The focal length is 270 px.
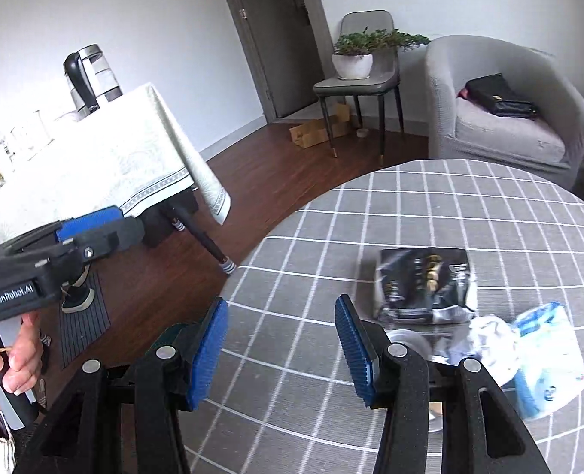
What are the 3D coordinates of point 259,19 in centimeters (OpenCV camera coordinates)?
(-26.7, -195.3, 175.8)

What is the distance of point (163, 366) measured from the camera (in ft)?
0.213

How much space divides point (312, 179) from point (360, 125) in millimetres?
638

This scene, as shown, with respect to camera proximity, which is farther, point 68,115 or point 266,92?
point 266,92

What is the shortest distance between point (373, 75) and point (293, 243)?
1351mm

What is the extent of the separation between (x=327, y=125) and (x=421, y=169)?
1.217m

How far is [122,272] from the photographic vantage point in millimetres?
1178

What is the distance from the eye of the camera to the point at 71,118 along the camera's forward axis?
1.730 ft

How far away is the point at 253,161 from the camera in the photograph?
1.735 m

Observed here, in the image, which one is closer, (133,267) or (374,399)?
(374,399)

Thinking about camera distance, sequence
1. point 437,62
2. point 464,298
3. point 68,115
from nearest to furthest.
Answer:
point 464,298
point 68,115
point 437,62

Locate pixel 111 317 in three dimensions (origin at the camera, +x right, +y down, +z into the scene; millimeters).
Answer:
(-810, 371, 948)

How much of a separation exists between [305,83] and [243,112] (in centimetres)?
79.8

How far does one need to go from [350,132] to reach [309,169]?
533mm

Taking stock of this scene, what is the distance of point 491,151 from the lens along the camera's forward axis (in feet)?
2.327

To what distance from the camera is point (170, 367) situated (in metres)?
0.067

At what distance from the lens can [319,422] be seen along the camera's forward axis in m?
0.130

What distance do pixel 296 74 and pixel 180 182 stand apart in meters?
2.268

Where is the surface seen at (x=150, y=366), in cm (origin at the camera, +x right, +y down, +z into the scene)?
(-4.2, 3.9, 6.4)

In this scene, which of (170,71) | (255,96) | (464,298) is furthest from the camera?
(255,96)

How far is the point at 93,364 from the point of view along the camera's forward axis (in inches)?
2.30

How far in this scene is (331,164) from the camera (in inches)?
56.53

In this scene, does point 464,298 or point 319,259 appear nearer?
point 464,298
